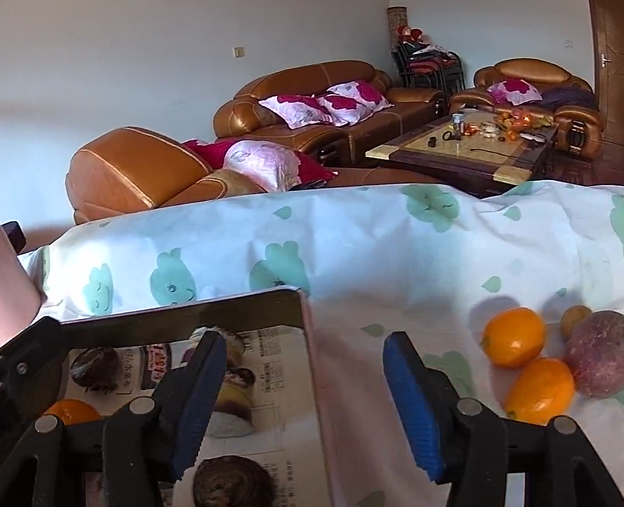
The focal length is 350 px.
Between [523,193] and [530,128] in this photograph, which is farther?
[530,128]

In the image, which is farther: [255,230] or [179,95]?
[179,95]

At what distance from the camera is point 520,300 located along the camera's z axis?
20.6 cm

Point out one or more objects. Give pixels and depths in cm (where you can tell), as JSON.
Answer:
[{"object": "dark round fruit", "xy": [233, 486], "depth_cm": 12.1}, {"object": "purple fruit", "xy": [605, 360]}, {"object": "small brown fruit", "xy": [575, 321]}, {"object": "tray", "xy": [316, 368]}]

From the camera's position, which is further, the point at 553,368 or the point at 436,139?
the point at 436,139

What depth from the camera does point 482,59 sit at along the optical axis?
3.241 m

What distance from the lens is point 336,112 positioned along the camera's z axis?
240.4cm

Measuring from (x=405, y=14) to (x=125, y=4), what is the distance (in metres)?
3.401

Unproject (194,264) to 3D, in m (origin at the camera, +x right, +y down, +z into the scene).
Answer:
(-0.091, 0.009, 0.258)

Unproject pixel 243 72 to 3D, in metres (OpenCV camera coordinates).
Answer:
(-0.562, -1.497, 2.525)

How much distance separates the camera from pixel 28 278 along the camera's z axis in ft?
1.007

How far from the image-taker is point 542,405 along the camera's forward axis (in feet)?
0.409

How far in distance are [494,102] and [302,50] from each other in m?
1.881

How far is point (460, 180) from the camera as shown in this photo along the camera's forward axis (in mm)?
1321

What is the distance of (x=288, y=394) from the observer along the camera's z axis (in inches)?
7.46

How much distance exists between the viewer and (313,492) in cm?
13.5

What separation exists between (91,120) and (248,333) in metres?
2.324

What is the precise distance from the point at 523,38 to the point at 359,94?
2.271m
